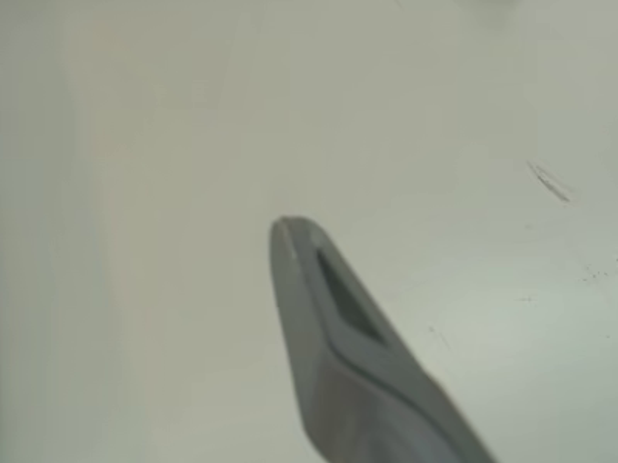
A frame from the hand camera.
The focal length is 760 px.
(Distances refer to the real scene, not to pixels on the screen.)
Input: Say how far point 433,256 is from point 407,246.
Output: 2.0 centimeters.
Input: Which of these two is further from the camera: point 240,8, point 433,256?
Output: Point 240,8.
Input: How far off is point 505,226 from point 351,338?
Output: 57.0 centimeters.
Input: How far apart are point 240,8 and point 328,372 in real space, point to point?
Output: 76.3 centimeters.
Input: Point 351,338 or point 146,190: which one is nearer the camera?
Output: Point 351,338.
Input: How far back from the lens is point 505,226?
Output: 64.0 centimeters.
